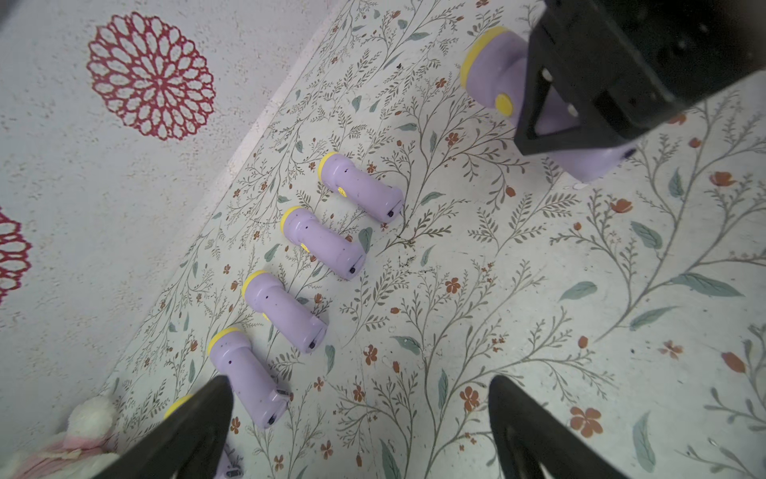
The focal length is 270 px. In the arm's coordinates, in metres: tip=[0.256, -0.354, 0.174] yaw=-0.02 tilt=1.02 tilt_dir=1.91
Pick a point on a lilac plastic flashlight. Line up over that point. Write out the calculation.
Lilac plastic flashlight: at (264, 401)
Where the gripper would land: (461, 381)
Offset right in the image ~ -0.197 m
Offset up in the image ~ -0.018 m
Image right, in the arm's axes = (cos(yaw), sin(yaw)) = (cos(-0.02), sin(-0.02)) = (1.000, -0.020)
Image up, in the arm's axes = (-sin(yaw), cos(yaw)) = (0.020, 1.000)
Move = offset right * image right + offset up * image up = -0.197 * (1.000, -0.020) + (-0.018) * (0.020, 1.000) = (-0.197, -0.014) m
New position = tip + move = (0.256, -0.354) + (-0.197, -0.014) = (0.059, -0.368) m
Distance to move = sqrt((-0.197)**2 + (-0.014)**2) = 0.197 m
Lined up before moving (within 0.02 m)? 0.197 >= 0.02, so no
